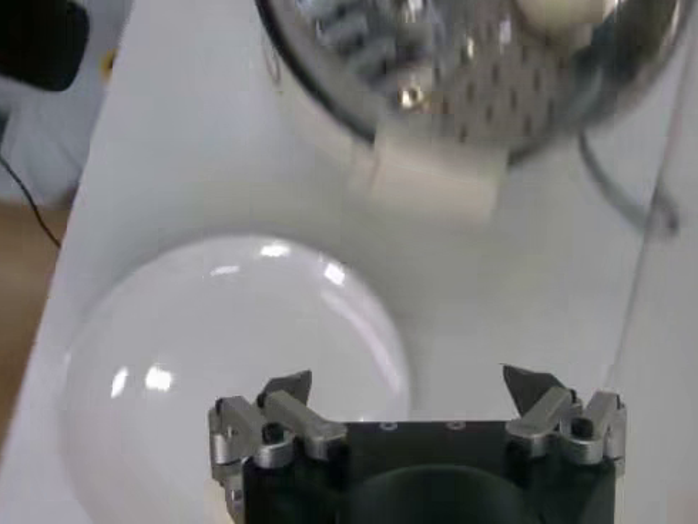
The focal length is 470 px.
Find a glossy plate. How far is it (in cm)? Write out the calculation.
Position in the image: (245, 309)
Edges: (63, 457), (368, 290)
Size in the image = √((368 − 63)² + (457 − 290)²) = 348 px
Real size ≈ 29.8 cm
Depth = focal length × real size ÷ size in the image = 470 × 29.8 ÷ 348 = 40.2 cm
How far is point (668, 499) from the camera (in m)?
0.439
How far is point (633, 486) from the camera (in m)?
0.479
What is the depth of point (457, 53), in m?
0.340
